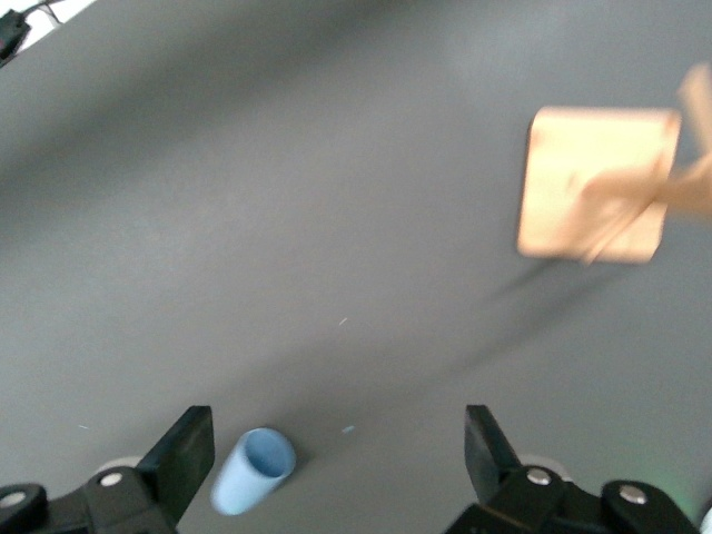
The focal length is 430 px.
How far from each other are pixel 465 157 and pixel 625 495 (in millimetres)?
466

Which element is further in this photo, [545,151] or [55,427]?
[55,427]

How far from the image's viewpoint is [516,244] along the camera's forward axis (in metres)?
0.533

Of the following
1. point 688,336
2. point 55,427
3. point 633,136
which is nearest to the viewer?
point 633,136

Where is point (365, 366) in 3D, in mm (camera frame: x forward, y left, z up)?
(586, -8, -133)

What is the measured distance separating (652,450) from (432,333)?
0.336 meters

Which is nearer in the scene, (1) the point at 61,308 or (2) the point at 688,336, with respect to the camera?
(2) the point at 688,336

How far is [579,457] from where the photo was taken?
1.915 ft

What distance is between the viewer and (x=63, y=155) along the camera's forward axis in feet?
1.859

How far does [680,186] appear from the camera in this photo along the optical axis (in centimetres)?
33.2

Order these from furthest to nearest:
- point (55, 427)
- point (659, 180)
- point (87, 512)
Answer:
point (55, 427)
point (659, 180)
point (87, 512)

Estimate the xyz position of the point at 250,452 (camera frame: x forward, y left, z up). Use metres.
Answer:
(0.612, 0.155, -0.263)

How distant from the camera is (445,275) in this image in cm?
55.0

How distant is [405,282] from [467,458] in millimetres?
414

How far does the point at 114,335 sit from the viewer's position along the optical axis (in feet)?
2.019

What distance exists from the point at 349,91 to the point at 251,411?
1.487ft

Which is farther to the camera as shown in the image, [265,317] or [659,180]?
[265,317]

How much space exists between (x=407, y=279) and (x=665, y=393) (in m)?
0.367

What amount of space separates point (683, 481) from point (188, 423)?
2.302 feet

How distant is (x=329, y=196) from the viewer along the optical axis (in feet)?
1.785

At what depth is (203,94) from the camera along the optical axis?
533 mm

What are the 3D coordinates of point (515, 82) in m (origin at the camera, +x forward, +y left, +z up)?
(0.496, -0.181, 0.215)

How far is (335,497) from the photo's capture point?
634mm
